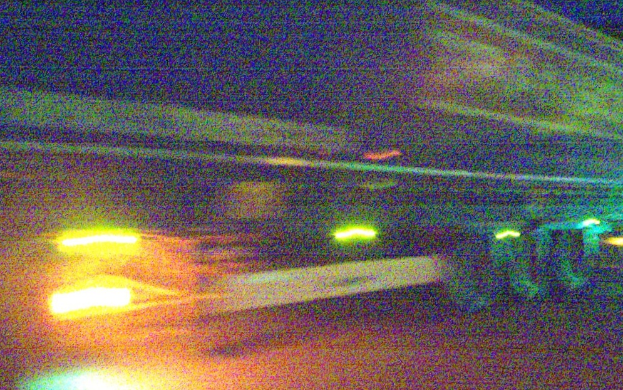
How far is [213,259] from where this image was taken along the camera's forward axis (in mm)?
5358

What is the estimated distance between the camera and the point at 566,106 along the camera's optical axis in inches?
358

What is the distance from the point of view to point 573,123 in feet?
30.3

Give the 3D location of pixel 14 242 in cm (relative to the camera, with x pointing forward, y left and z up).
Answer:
(393, 194, -30)

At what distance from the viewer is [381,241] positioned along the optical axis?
7.11 metres

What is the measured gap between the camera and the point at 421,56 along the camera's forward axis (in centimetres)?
668

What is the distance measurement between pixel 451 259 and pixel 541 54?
3.26m

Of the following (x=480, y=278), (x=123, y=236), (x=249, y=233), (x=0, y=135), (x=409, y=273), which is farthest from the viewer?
(x=480, y=278)

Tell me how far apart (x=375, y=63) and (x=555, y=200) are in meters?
4.06

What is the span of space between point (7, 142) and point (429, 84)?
4.49 metres

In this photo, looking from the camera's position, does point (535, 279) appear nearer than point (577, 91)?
Yes

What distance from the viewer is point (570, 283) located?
9.50 meters

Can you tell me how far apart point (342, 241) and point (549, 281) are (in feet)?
12.7

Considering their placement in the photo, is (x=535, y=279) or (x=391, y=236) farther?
(x=535, y=279)

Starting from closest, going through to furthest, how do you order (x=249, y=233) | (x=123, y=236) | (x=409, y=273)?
1. (x=123, y=236)
2. (x=249, y=233)
3. (x=409, y=273)

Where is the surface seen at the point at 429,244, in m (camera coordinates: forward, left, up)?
(7.75, -1.44, -0.58)

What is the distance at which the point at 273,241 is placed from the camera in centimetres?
602

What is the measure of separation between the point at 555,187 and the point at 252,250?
4.91m

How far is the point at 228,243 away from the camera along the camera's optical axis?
5.16 metres

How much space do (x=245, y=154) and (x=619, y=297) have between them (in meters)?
6.37

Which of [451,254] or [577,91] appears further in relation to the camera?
[577,91]

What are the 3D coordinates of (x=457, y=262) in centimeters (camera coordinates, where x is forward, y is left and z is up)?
(735, -168, -75)

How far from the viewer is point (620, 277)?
1083cm
